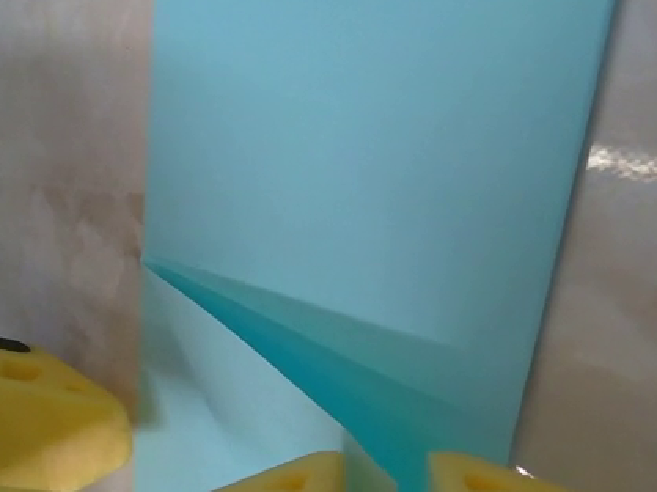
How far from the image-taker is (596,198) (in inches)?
3.32

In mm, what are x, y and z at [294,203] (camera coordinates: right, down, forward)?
(-6, -8, 118)

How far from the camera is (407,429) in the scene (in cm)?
10.8

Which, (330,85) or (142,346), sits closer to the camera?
(330,85)

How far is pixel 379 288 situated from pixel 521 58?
0.04 m

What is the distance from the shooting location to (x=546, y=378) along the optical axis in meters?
0.09

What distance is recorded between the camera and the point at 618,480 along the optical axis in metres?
0.09

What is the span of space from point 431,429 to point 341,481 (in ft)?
0.08

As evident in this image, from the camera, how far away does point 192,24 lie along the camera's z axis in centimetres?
12.7

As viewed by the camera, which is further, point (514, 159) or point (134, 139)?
point (134, 139)

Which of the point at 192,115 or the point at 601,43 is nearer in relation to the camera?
the point at 601,43

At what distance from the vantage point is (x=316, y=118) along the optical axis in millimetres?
112

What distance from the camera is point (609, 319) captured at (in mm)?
85

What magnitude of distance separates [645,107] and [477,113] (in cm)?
2.4

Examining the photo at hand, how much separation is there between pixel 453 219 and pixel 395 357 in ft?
0.09

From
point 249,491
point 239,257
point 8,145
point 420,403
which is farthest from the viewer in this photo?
point 8,145

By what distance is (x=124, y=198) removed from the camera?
0.488ft

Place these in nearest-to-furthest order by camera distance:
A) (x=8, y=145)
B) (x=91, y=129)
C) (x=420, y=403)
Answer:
1. (x=420, y=403)
2. (x=91, y=129)
3. (x=8, y=145)

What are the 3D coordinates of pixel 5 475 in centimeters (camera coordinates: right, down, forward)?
(-6.9, 4.9, 13.7)

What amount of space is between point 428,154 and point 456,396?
41 millimetres

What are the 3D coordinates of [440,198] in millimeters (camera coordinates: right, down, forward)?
(18, -8, 99)

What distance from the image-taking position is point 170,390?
14.9 cm

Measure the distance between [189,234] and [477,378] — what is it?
7.0 cm
